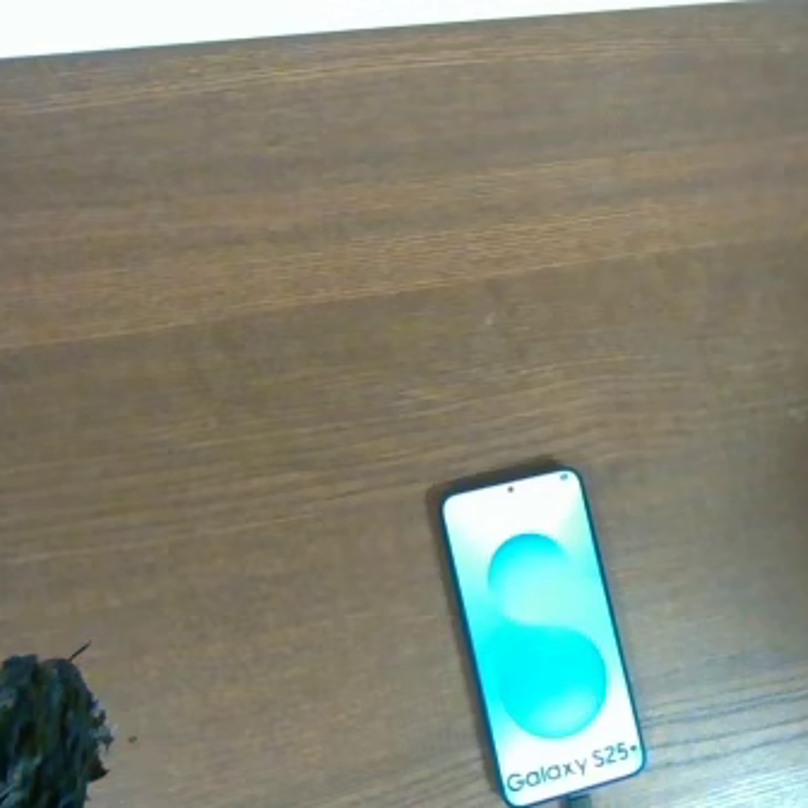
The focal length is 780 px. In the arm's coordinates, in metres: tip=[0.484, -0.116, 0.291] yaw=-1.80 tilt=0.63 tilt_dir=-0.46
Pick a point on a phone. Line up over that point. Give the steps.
Phone: at (527, 566)
Spot straight below the gripper: (374, 596)
Gap right in the picture ≈ 0.076 m
Gap up in the picture ≈ 0.015 m
Picture right, in the arm's axes = (cos(yaw), sin(yaw)) = (cos(-1.80), sin(-1.80)) = (-0.227, -0.974)
Picture up, in the arm's axes = (-sin(yaw), cos(yaw)) = (0.974, -0.227)
Move = gap right · picture right + gap up · picture up = 0.076 · (-0.227, -0.974) + 0.015 · (0.974, -0.227) = (-0.003, -0.077) m
Goal = tip + move = (0.484, -0.116) + (-0.003, -0.077) = (0.481, -0.193) m
Distance to move = √((-0.003)² + (-0.077)²) = 0.077 m
Lined up already (within 0.02 m)? 0.077 ≥ 0.02, so no
